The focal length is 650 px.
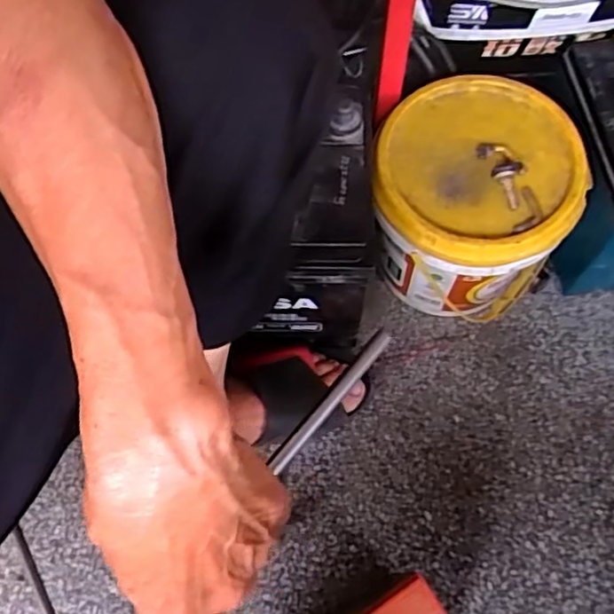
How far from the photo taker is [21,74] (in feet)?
0.710

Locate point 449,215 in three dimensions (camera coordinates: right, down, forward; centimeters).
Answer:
(11.6, -7.4, 52.8)

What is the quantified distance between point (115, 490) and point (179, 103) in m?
0.152

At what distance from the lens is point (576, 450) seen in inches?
24.19

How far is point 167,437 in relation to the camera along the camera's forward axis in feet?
0.715

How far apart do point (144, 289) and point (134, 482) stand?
0.065 metres

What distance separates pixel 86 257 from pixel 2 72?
68 mm

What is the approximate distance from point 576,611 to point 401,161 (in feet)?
1.360

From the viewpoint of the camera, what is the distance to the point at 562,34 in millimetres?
576

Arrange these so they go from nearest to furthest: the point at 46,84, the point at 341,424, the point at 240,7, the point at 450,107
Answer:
1. the point at 46,84
2. the point at 240,7
3. the point at 450,107
4. the point at 341,424

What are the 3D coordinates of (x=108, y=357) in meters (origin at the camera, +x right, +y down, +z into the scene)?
(-0.067, 0.017, 0.218)

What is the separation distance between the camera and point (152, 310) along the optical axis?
0.226 m

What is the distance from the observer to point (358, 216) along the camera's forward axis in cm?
48.6

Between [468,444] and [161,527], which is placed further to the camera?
[468,444]

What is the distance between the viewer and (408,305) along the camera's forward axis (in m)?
0.671

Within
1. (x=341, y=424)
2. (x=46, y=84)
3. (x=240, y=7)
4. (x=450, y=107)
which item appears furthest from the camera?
(x=341, y=424)

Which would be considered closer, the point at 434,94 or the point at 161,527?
the point at 161,527

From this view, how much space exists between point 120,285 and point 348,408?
0.407m

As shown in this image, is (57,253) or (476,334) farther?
(476,334)

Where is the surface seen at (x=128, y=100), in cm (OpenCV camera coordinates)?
(-6.4, -7.4, 23.4)

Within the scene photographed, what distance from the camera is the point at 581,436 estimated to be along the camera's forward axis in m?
0.620

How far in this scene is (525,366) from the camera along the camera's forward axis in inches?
25.57

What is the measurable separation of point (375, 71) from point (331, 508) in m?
0.394
